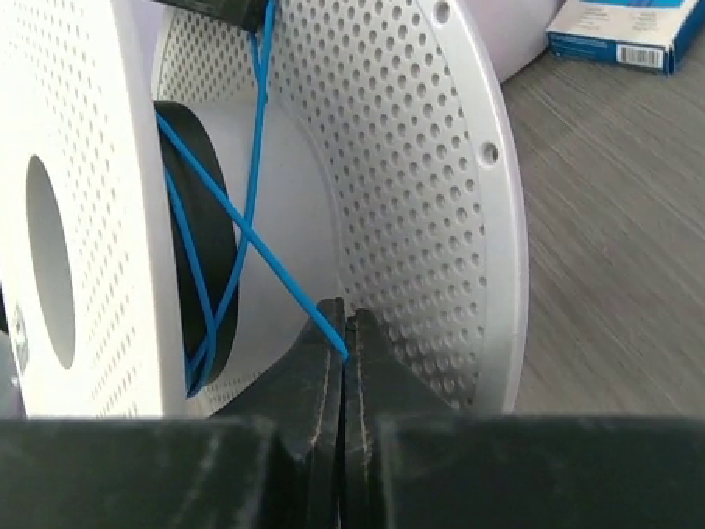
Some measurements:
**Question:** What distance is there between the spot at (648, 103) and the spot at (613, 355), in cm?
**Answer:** roughly 21.9 centimetres

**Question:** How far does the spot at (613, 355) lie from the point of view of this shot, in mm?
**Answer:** roughly 405 millimetres

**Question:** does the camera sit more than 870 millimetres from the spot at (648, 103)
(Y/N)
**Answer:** N

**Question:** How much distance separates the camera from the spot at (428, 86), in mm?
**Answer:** roughly 125 millimetres

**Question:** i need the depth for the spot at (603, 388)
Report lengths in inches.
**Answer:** roughly 15.7 inches

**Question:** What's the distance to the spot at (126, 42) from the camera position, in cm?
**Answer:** roughly 9.0 centimetres

